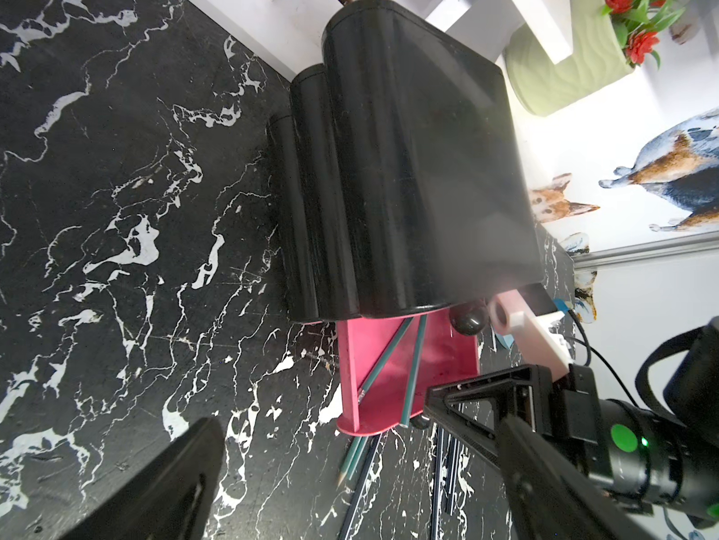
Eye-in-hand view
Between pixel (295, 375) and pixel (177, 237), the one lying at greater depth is pixel (295, 375).
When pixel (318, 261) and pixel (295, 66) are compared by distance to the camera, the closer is pixel (318, 261).
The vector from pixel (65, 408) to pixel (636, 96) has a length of 75.5 cm.
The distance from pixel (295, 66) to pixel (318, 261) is 24.4 cm.
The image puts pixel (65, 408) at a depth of 21.3 cm.
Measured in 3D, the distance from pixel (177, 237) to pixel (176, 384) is 11.7 cm.
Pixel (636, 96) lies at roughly 45.4 cm from the camera.
